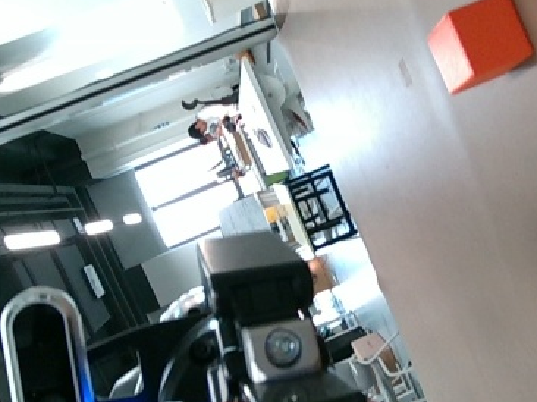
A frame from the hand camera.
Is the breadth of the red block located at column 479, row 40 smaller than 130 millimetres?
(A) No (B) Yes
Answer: (B)
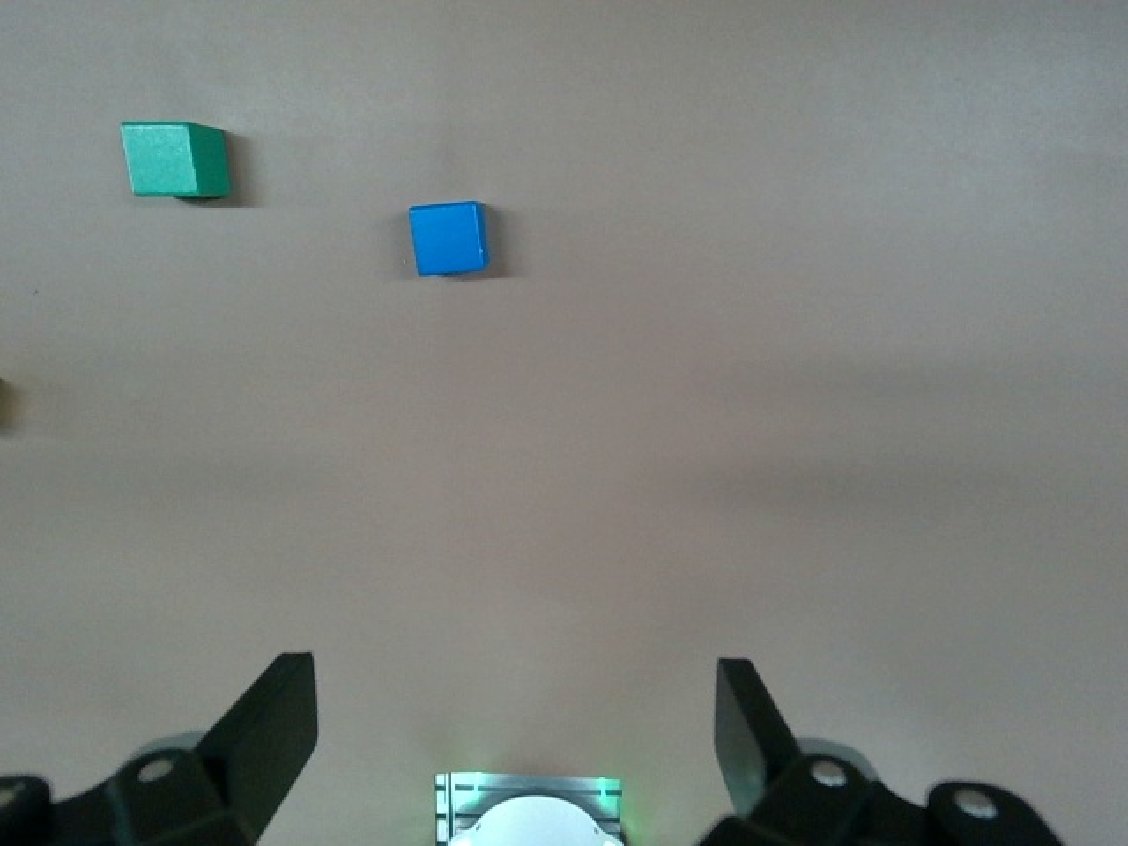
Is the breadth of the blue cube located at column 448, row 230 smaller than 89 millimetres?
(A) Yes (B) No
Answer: (A)
